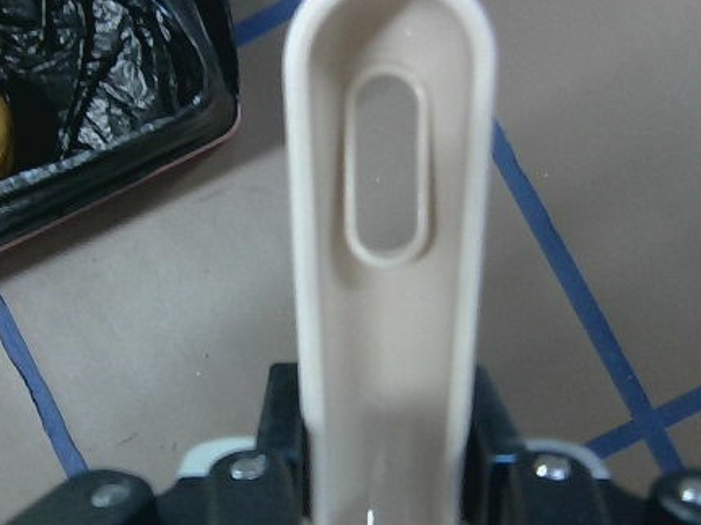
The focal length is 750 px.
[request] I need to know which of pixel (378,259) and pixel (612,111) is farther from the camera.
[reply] pixel (612,111)
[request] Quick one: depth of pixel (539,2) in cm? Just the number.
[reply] 33.2
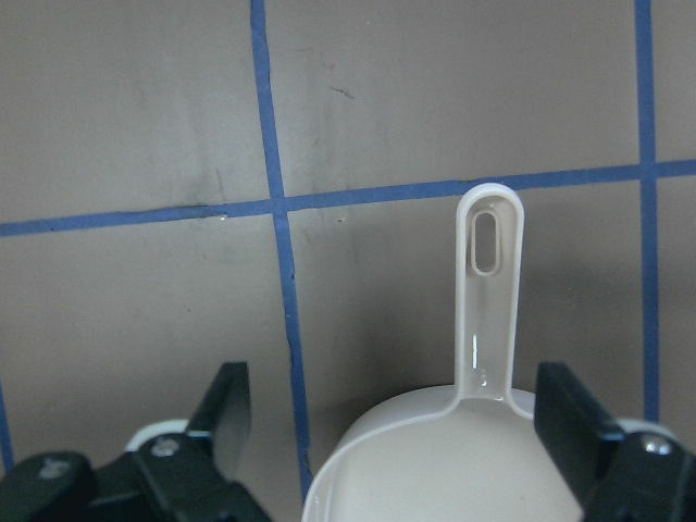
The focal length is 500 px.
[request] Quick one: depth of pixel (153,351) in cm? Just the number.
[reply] 36.2
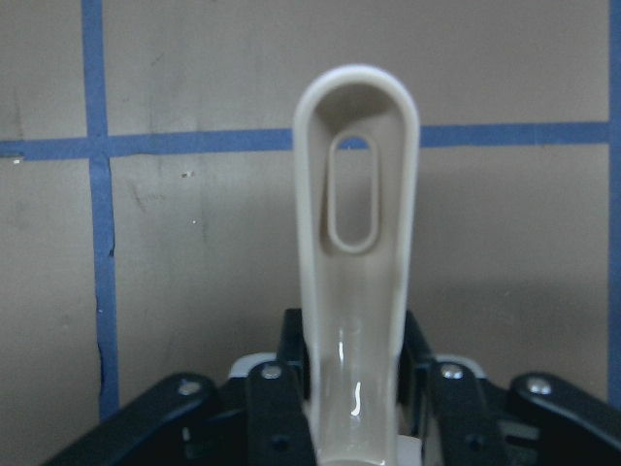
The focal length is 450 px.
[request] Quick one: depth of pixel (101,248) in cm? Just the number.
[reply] 21.2
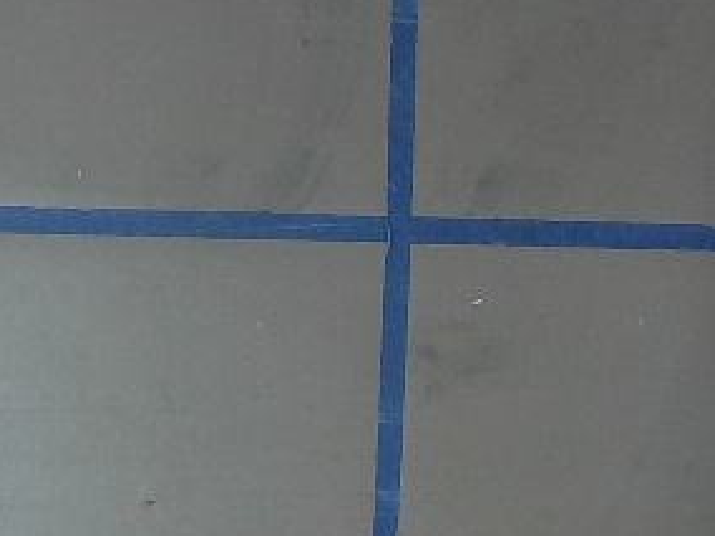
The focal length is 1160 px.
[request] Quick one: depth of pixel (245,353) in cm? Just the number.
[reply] 44.6
